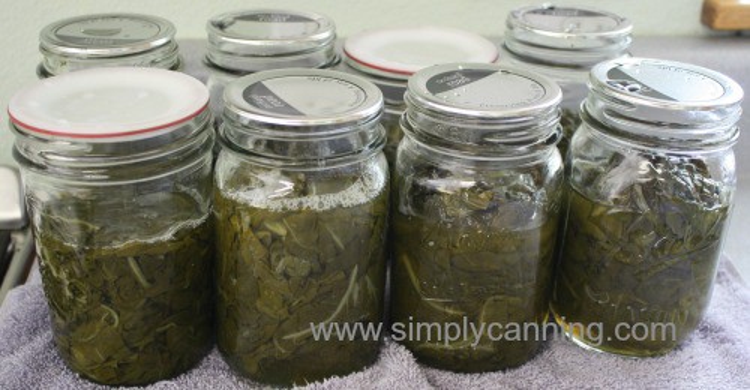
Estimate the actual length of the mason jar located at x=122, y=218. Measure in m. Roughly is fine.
About 0.14 m.

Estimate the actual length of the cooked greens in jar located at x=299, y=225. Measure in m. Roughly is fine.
About 0.14 m.

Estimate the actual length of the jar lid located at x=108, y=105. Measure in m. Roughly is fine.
About 0.09 m.

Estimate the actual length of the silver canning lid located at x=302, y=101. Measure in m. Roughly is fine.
About 0.07 m.

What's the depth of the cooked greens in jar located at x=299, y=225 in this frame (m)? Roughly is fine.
That's 0.53 m.

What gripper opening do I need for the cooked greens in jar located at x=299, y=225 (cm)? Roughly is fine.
8 cm wide.

